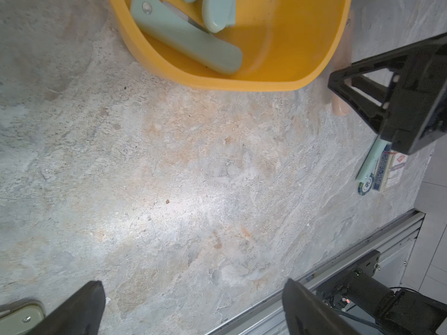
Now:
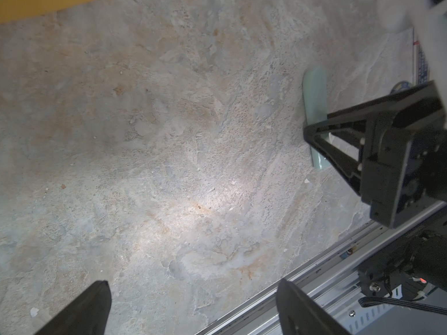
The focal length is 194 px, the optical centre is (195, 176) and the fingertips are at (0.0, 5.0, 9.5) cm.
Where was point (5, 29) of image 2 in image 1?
[175, 80]
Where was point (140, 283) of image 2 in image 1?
[189, 284]
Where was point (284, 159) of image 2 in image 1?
[301, 207]
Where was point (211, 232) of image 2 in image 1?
[246, 251]
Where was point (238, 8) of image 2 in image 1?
[308, 106]
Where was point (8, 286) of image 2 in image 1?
[95, 277]
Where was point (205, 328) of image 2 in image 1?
[217, 325]
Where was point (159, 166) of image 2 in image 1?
[232, 198]
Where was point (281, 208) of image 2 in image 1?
[289, 241]
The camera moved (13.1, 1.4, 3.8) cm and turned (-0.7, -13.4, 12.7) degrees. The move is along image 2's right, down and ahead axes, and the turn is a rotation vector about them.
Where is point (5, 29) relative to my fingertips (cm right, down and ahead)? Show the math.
In image 1: (175, 80)
Lens distortion: small
With the camera's turn undone = (175, 80) rotated by (0.7, 13.4, -12.7) degrees = (199, 80)
Parallax in x = 199 − 5 = 194 px
Pixels from centre = 199 − 195 = 4 px
Depth = (focal length × move right − pixels from centre × move ahead) ÷ parallax = (194 × 13.1 − 4 × 3.8) ÷ 194 = (2541.4 − 15.2) ÷ 194 = 2526.2 ÷ 194 = 13.0 cm
Right of the camera ≈ -12.7 cm
Down from the camera ≈ -9.3 cm
Offset = (right, down, depth) − fingertips = (-12.7, -9.3, 13.0) − (0.0, 5.0, 9.5) = (-12.7, -14.3, 3.5) cm
Is that point where the fingertips would close? no
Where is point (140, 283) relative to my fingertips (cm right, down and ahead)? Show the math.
In image 1: (189, 284)
Lens distortion: small
With the camera's turn undone = (189, 284) rotated by (0.7, 13.4, -12.7) degrees = (259, 278)
Parallax in x = 259 − 140 = 119 px
Pixels from centre = 259 − 195 = 64 px
Depth = (focal length × move right − pixels from centre × move ahead) ÷ parallax = (194 × 13.1 − 64 × 3.8) ÷ 119 = (2541.4 − 243.2) ÷ 119 = 2298.2 ÷ 119 = 19.3 cm
Right of the camera ≈ -5.4 cm
Down from the camera ≈ 9.8 cm
Offset = (right, down, depth) − fingertips = (-5.4, 9.8, 19.3) − (0.0, 5.0, 9.5) = (-5.4, 4.8, 9.8) cm
Is that point where the fingertips would close? no
